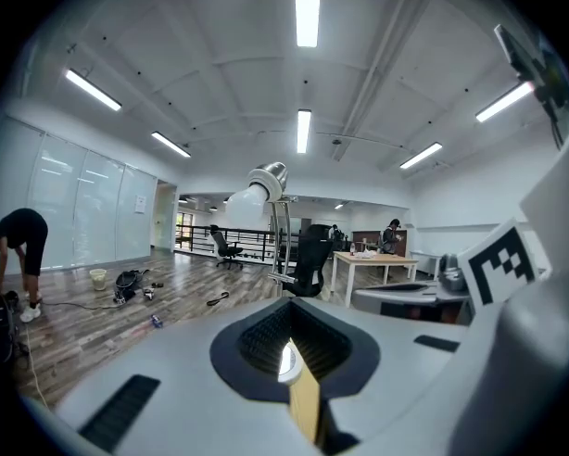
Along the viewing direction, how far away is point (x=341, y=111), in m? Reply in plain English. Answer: Its depth is about 2.28 meters.
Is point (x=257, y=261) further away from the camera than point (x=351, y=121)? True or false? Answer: True.
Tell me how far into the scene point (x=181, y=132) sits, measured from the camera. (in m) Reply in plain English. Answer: Maybe 2.79 meters.
